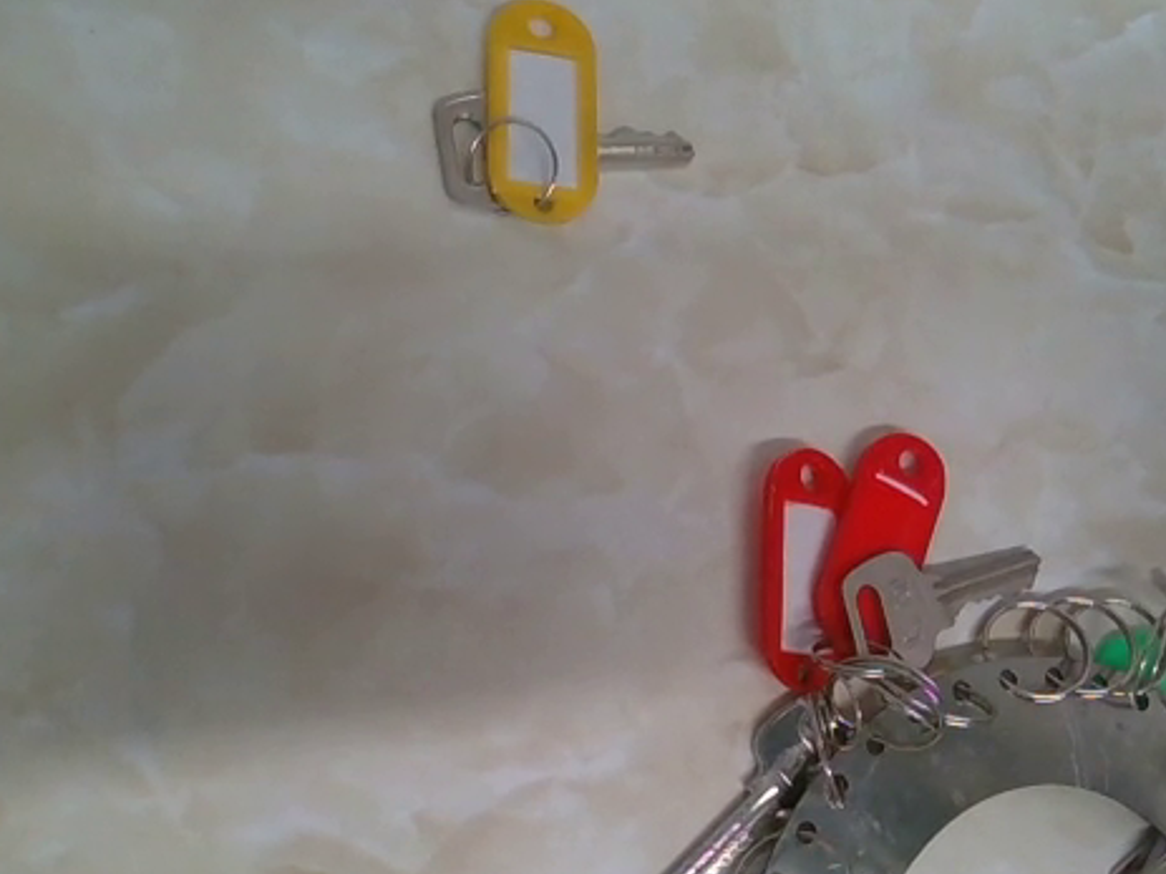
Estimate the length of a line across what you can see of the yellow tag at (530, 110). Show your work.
Real span ≈ 2.2 cm
Edges: (487, 110), (595, 110)
Apparent span = 595 - 487 = 108 px
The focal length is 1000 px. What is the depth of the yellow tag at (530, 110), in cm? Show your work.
Distance = focal length * real span / apparent span = 1000 * 2.2 / 108 = 20.4 cm
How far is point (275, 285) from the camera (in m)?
0.182
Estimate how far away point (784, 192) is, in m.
0.212
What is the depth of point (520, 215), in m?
0.193
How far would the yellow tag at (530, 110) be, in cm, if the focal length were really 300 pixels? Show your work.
Distance = focal length * real span / apparent span = 300 * 2.2 / 108 = 6.1 cm
